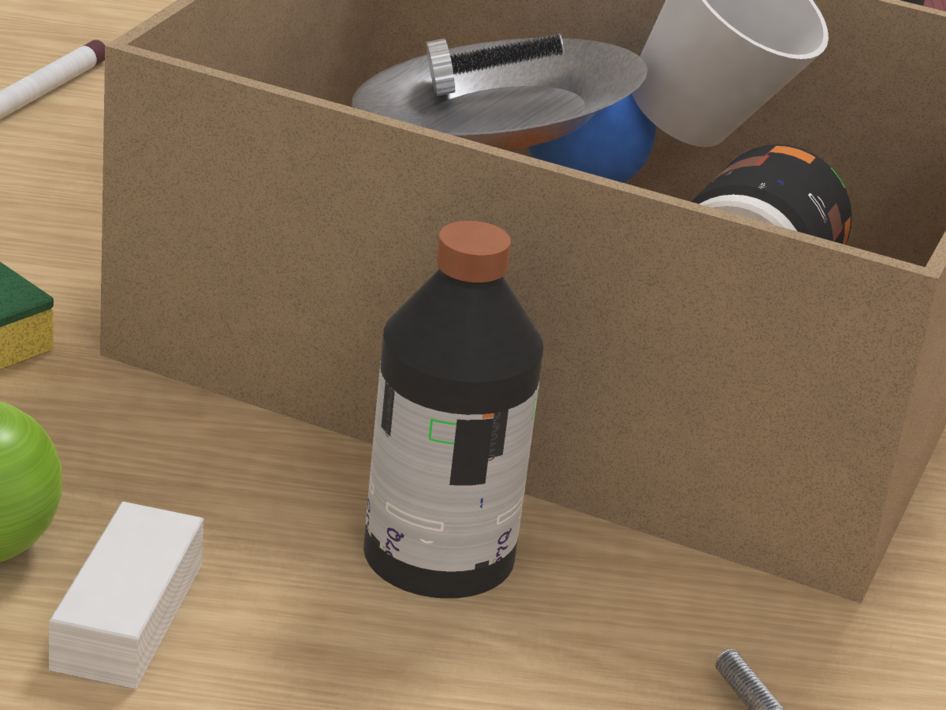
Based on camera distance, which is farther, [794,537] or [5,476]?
[794,537]

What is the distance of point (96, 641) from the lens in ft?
2.996

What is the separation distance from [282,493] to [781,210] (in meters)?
0.268

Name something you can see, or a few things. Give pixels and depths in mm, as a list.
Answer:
- block (126, 595): 931 mm
- cup (724, 63): 1139 mm

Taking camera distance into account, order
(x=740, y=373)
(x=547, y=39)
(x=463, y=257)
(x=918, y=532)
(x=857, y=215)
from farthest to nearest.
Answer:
(x=857, y=215) > (x=547, y=39) > (x=918, y=532) > (x=740, y=373) > (x=463, y=257)

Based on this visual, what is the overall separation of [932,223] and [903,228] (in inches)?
0.67

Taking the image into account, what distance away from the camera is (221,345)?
1.104 metres

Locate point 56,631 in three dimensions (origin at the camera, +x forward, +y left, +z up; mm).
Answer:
(915, 170, -112)

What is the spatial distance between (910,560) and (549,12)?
1.322 feet

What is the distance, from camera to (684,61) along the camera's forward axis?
115.1 cm

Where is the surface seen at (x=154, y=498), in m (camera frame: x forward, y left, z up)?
(1.038, 0.147, -0.066)

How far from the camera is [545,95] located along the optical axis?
46.39 inches

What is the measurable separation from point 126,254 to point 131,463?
0.109m

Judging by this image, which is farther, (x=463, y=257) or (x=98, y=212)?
(x=98, y=212)

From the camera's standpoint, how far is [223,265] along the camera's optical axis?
3.549 ft

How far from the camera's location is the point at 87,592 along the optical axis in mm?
930

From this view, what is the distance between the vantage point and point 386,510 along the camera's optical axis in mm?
985

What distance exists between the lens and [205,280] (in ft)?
3.577
